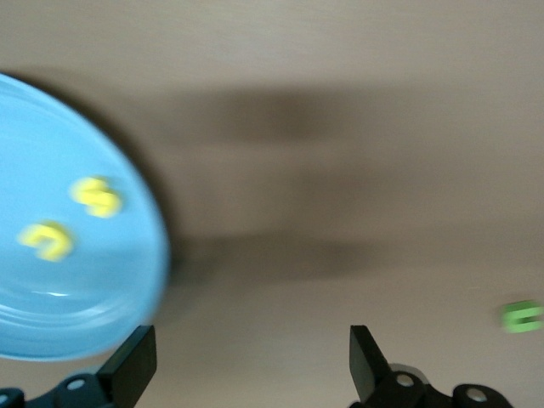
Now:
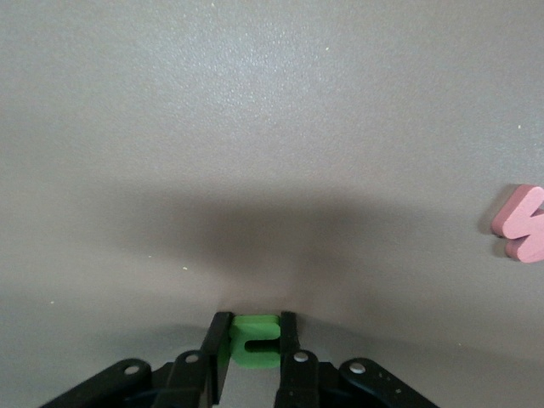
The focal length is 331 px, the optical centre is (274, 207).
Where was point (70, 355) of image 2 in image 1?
[404, 347]
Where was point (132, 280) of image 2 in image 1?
[441, 301]
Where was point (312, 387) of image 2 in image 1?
on the gripper
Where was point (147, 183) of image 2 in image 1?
[450, 249]
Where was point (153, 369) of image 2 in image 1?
on the gripper
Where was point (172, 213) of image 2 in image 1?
[466, 261]
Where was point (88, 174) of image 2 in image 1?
[414, 253]
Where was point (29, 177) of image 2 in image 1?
[378, 264]
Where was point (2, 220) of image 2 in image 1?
[363, 290]
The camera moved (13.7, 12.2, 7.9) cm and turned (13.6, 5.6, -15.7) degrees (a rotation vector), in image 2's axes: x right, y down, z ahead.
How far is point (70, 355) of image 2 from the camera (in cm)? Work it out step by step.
In image 1: (404, 347)
Lens distortion: small
Without the rotation = (404, 347) rotated by (-13.6, -5.6, 15.7) degrees = (326, 477)
Parallax in x = 326 - 70 = 256 px
Pixels from centre = 326 - 274 = 52 px
Depth = (focal length * move right - pixels from centre * move ahead) / parallax = (331 * 13.7 - 52 * 7.9) / 256 = (4534.7 - 410.8) / 256 = 4123.9 / 256 = 16.1 cm
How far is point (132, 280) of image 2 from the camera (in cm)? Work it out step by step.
In image 1: (441, 301)
Lens distortion: small
Without the rotation = (441, 301) rotated by (-13.6, -5.6, 15.7) degrees = (375, 429)
Parallax in x = 375 - 132 = 243 px
Pixels from centre = 375 - 274 = 101 px
Depth = (focal length * move right - pixels from centre * move ahead) / parallax = (331 * 13.7 - 101 * 7.9) / 243 = (4534.7 - 797.9) / 243 = 3736.8 / 243 = 15.4 cm
